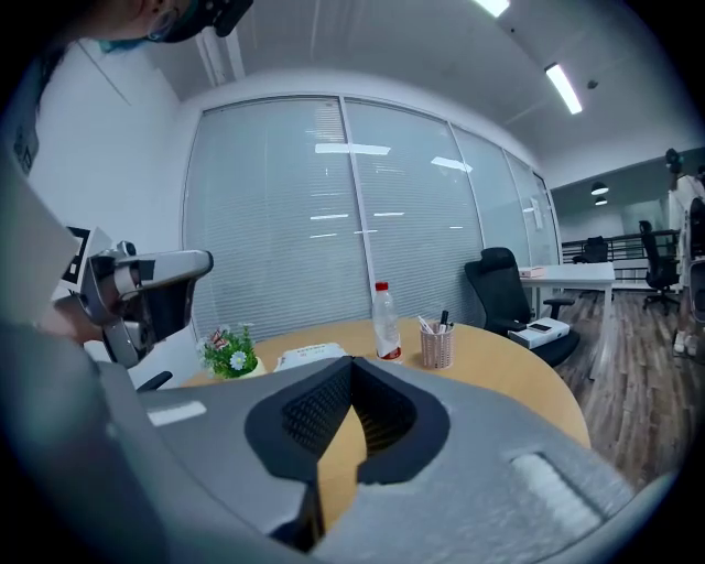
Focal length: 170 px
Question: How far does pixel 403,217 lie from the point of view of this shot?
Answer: 1007 millimeters, roughly.

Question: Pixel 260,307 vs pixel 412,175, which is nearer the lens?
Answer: Pixel 260,307.

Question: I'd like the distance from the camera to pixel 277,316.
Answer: Maybe 834 millimeters.

